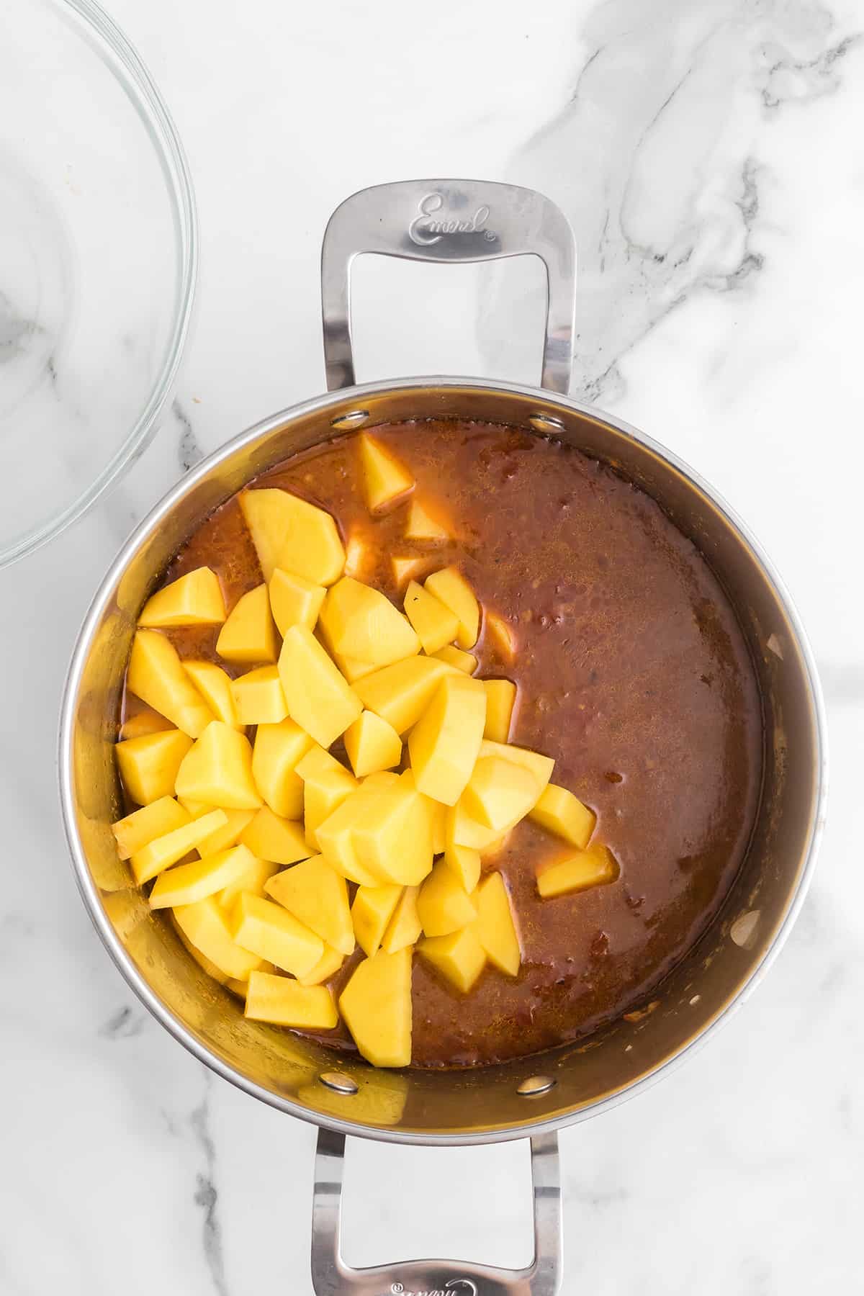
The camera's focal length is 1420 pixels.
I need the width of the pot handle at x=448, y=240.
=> 8.4 cm
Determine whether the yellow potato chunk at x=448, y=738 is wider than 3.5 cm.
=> no
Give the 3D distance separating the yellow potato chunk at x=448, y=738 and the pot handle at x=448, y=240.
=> 16.6 cm
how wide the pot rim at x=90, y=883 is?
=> 25.5 cm
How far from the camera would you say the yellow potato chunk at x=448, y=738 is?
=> 48.2 cm
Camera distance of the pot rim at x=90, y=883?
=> 47.5 cm
